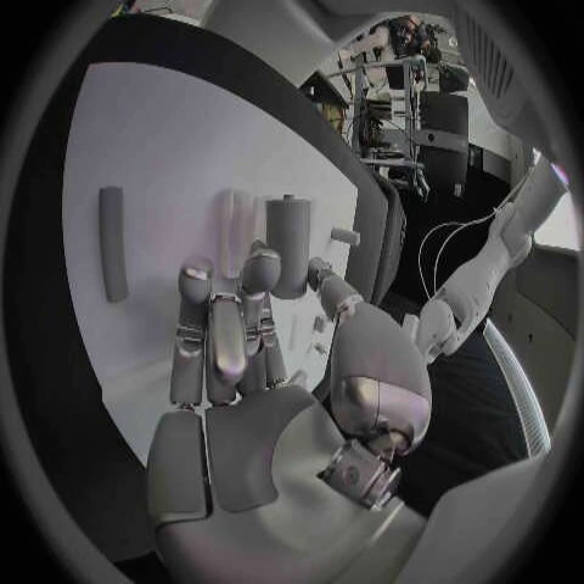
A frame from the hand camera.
Question: Does the point at (288, 191) lie farther from the camera than the point at (218, 132)?
Answer: Yes

Question: Distance from camera: which is greater, the point at (194, 198) or the point at (369, 230)?
Answer: The point at (369, 230)

Question: Length of the straight line joining the point at (217, 276) and the point at (194, 198)? In meters, please. Roughly is fine.
Answer: 0.05 metres

Question: Let me check the distance from the point at (303, 186) to the point at (218, 132). In meters, please. Roughly is fine.
Answer: 0.10 metres

